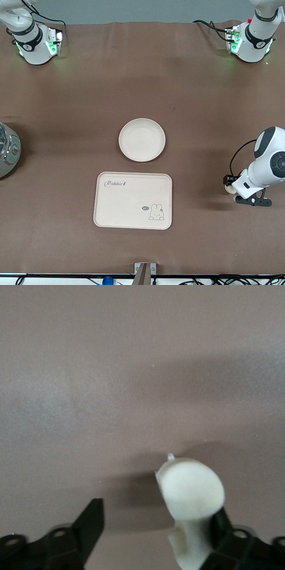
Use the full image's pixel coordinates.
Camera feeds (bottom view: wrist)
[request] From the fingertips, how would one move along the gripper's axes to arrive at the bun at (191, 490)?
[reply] In the end effector's own frame, reaching the bun at (191, 490) takes a move of 0.9 in right, 1.2 in up and 1.2 in back.
